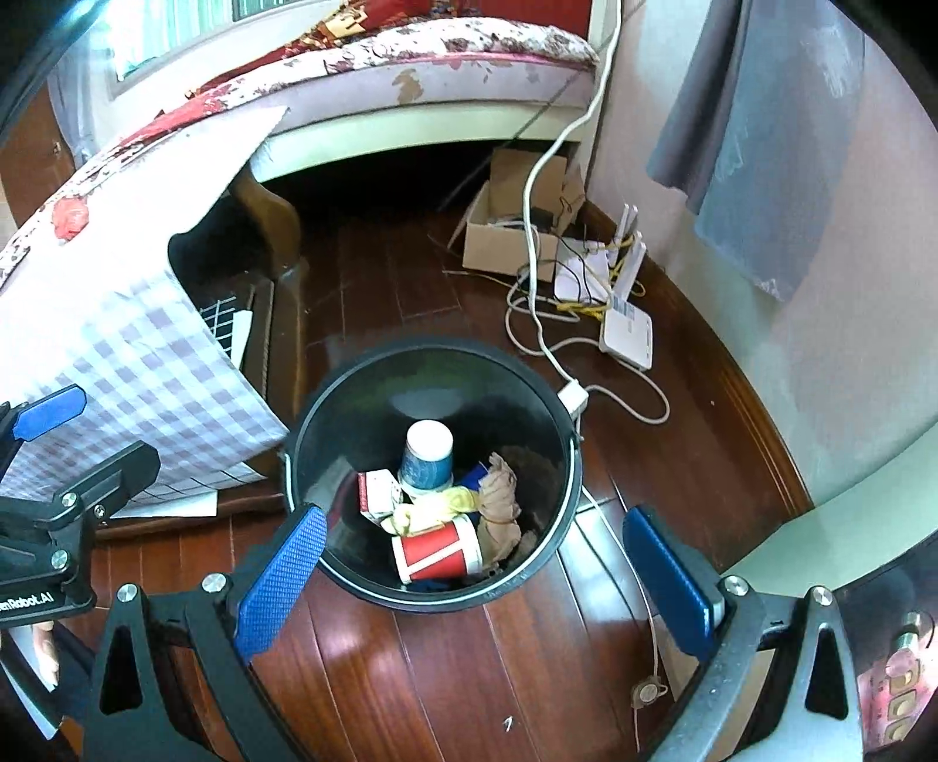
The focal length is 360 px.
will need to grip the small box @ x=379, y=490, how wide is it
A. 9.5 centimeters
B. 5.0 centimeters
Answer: B. 5.0 centimeters
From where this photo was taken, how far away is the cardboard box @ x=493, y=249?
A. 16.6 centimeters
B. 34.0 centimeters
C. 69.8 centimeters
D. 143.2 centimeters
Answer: C. 69.8 centimeters
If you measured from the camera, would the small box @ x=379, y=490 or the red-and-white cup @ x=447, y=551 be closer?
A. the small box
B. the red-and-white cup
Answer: B. the red-and-white cup
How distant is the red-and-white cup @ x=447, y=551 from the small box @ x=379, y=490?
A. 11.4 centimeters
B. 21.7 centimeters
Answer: A. 11.4 centimeters
